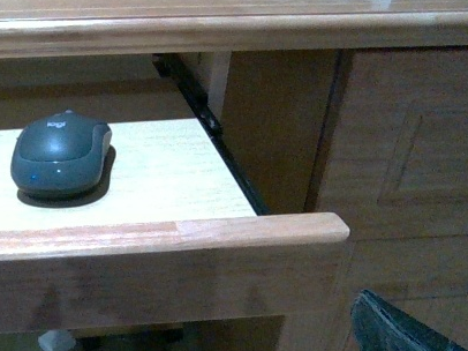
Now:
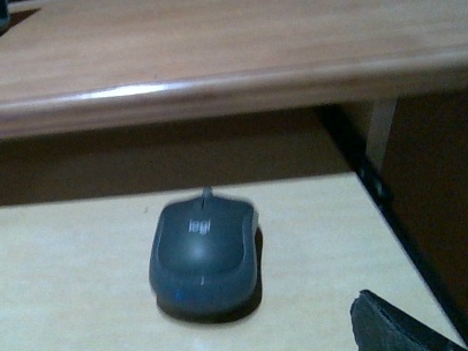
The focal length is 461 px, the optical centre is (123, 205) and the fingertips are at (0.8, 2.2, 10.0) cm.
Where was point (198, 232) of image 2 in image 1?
[54, 127]
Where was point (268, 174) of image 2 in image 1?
[126, 117]
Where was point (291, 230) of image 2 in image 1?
[138, 150]
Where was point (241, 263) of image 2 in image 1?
[89, 154]
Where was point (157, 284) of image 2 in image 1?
[17, 173]
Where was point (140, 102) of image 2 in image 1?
[13, 34]
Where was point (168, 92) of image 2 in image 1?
[39, 28]
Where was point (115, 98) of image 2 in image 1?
out of view
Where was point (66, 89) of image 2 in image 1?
out of view
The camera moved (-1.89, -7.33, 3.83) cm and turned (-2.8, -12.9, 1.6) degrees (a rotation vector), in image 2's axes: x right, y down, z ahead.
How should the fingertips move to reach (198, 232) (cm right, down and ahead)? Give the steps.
Same point in image 1: (54, 127)
Lens distortion: small
Corrected for the turn = (54, 127) rotated by (2.8, 12.9, -1.6) degrees = (156, 105)
Parallax in y = 105 - 232 = -127 px
Pixels from centre = 105 - 205 = -100 px
Depth = (focal length * move down - pixels from centre * move ahead) / parallax = (461 * (-7.33) - (-100) * 3.83) / (-127) = (-3379.13 - (-383)) / (-127) = -2996.13 / (-127) = 23.6 cm
Right of the camera = (x - centre x) * depth / focal length = (198 - 123) * 23.6 / 461 = 3.8 cm
Down from the camera = (y - centre y) * depth / focal length = (232 - 205) * 23.6 / 461 = 1.4 cm
Offset = (right, down, depth) - fingertips = (3.8, 1.4, 23.6) - (0.8, 2.2, 10.0) = (3.0, -0.8, 13.6) cm
Would the fingertips close on that exact spot? no
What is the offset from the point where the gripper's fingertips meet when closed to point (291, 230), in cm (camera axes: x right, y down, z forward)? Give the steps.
Same point in image 1: (138, 150)
Lens distortion: small
Corrected for the turn = (138, 150) rotated by (2.8, 12.9, -1.6) degrees = (243, 123)
Parallax in y = 123 - 230 = -107 px
Pixels from centre = 123 - 205 = -82 px
Depth = (focal length * move down - pixels from centre * move ahead) / parallax = (461 * (-7.33) - (-82) * 3.83) / (-107) = (-3379.13 - (-314.06)) / (-107) = -3065.07 / (-107) = 28.6 cm
Right of the camera = (x - centre x) * depth / focal length = (291 - 123) * 28.6 / 461 = 10.4 cm
Down from the camera = (y - centre y) * depth / focal length = (230 - 205) * 28.6 / 461 = 1.6 cm
Offset = (right, down, depth) - fingertips = (10.4, 1.6, 28.6) - (0.8, 2.2, 10.0) = (9.6, -0.6, 18.6) cm
Would the fingertips close on that exact spot? no
